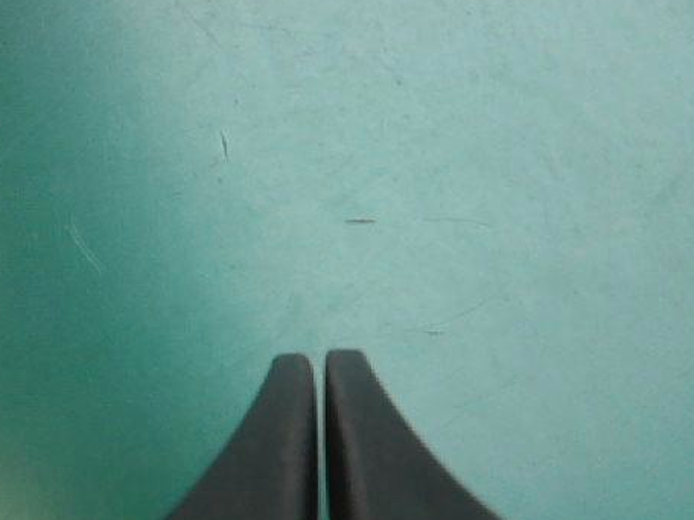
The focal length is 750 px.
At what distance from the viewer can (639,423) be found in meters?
0.226

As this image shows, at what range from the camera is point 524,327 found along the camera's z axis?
0.232m

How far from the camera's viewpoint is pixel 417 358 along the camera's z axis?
227 millimetres

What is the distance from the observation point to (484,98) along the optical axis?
252 mm

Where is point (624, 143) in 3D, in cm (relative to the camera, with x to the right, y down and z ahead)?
(9.1, -3.8, 25.0)

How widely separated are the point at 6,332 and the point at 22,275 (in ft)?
0.057

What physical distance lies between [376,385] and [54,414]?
145 mm

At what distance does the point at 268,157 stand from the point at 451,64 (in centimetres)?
7.1

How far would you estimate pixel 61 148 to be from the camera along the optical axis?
23.8 centimetres

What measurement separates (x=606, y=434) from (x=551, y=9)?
143mm

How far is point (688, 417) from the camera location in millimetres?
227

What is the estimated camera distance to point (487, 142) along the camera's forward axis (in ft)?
0.813

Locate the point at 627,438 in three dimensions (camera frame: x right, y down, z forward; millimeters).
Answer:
(80, 51, 225)

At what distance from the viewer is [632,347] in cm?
23.2

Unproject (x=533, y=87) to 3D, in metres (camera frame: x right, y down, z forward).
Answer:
(0.063, -0.058, 0.254)

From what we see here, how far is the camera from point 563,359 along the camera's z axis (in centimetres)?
23.0

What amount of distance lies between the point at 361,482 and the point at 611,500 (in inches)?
6.37

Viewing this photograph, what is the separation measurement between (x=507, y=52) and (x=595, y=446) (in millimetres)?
130
